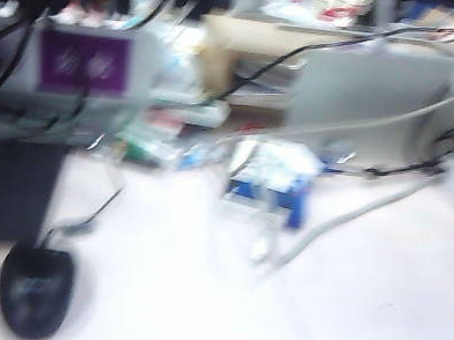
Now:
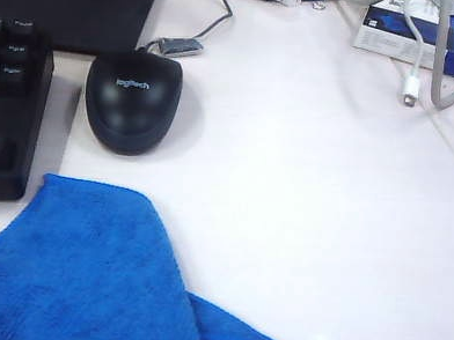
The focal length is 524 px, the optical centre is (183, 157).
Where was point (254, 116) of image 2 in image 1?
[137, 288]
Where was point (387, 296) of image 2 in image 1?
out of view
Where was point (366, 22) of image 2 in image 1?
[227, 190]
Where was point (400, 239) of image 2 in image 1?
out of view
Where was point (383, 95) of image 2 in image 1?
[240, 257]
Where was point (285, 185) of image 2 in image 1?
out of view
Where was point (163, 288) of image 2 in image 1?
out of view
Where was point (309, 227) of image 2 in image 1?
out of view
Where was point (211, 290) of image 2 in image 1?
out of view
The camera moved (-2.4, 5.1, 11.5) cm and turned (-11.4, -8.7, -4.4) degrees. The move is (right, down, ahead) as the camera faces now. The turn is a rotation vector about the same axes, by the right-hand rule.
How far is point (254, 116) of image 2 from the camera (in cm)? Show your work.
In image 1: (137, 288)
Lens distortion: small
With the camera's turn undone = (137, 288) rotated by (11.4, 8.7, 4.4) degrees = (211, 180)
Disparity in y = 180 - 116 = 64 px
Pixels from centre = 180 - 157 = 23 px
Depth = (focal length × move down - pixels from centre × move ahead) / disparity = (524 × 5.1 - 23 × 11.5) / 64 = (2672.4 - 264.5) / 64 = 2407.9 / 64 = 37.6 cm
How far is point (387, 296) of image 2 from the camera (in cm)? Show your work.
In image 1: out of view, so can't triangulate
Depth ≈ 26.3 cm
